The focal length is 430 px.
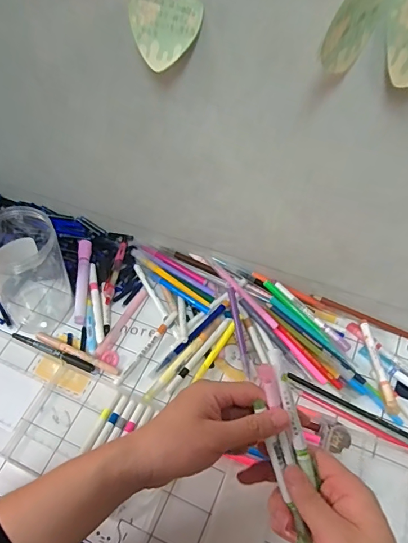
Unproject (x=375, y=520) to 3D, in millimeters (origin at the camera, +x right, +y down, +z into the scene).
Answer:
(127, 187, 318)

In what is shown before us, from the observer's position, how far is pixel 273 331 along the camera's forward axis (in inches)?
23.20

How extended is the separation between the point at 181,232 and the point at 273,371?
0.335 m

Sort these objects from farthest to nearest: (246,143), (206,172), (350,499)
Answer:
(206,172) > (246,143) > (350,499)

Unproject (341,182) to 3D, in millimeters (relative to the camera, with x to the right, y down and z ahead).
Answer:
(138, -87, 492)

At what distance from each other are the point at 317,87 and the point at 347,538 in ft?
1.266

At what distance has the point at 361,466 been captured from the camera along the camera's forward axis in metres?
0.495

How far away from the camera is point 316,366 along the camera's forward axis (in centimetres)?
56.4

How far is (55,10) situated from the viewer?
50.3 centimetres

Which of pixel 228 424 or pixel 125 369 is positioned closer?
pixel 228 424

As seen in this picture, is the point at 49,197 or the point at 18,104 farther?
the point at 49,197

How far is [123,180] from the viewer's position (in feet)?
2.138

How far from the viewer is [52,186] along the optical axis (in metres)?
0.719

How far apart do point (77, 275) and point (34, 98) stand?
0.821ft

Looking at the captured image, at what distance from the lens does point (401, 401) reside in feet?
1.826

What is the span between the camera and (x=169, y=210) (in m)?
0.643

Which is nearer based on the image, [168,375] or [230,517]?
[230,517]

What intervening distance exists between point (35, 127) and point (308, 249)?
43.0 centimetres

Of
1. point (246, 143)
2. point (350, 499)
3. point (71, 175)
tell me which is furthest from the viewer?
point (71, 175)

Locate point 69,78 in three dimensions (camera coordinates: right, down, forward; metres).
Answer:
(-0.173, -0.238, 0.560)

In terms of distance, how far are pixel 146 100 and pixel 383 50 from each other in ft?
0.806

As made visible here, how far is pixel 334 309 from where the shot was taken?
25.53 inches

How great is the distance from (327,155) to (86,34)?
0.293 m
